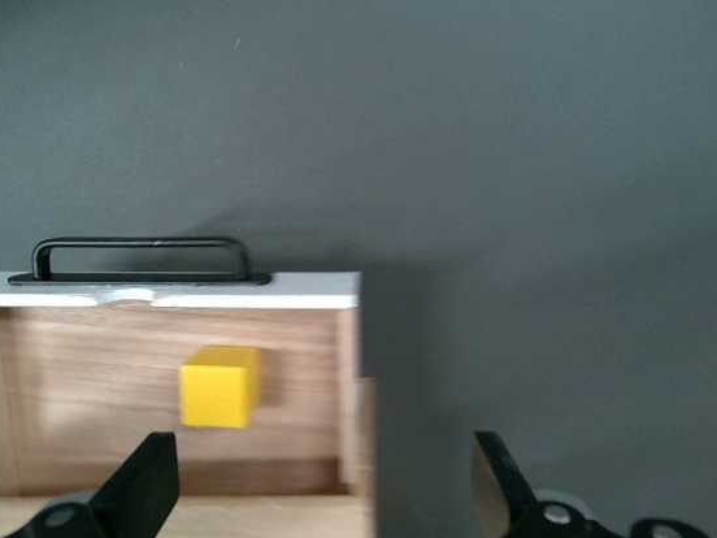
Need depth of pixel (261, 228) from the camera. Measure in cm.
50.3 cm
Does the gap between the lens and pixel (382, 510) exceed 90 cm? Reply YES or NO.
NO
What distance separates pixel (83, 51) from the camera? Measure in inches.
18.2 in
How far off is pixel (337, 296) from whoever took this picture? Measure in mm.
335 mm
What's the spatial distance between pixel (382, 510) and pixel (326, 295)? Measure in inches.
14.2 in
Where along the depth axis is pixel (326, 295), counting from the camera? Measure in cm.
33.4 cm
